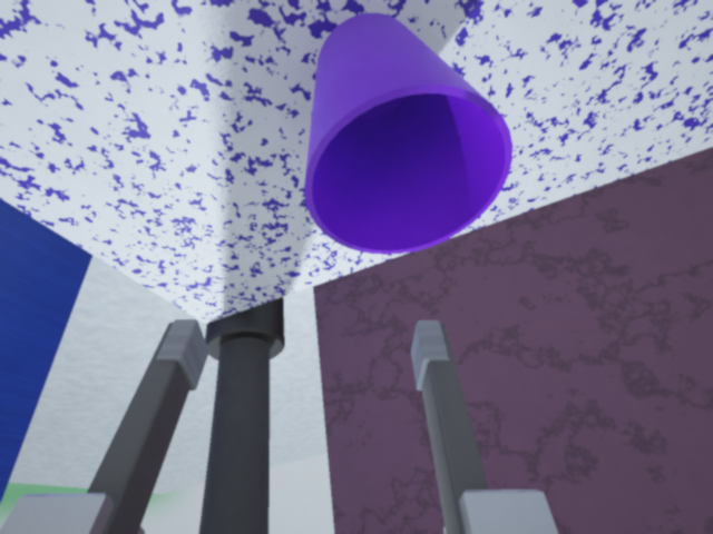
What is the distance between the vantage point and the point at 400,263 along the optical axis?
0.771 meters

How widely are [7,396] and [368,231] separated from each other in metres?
0.505

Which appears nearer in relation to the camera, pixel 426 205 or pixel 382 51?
pixel 382 51

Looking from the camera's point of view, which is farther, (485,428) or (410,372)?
(410,372)

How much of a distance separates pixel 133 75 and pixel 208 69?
0.134 feet

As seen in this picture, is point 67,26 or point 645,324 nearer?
point 67,26

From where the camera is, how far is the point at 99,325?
69.51 inches

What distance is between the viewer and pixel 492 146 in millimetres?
160

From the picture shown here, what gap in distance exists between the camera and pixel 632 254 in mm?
612

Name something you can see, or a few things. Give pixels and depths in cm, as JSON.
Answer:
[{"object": "cup", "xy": [399, 145], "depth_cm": 22.4}]

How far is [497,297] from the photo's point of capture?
0.656m

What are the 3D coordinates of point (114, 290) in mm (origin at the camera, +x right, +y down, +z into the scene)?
(-1028, 102, 1583)

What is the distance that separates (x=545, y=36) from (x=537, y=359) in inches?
19.12

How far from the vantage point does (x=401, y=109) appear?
234 mm

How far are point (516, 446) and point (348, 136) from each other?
0.506m

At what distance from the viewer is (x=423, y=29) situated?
208 millimetres

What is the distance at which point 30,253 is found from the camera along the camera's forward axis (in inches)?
20.15

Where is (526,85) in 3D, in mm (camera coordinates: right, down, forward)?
(111, -119, 243)
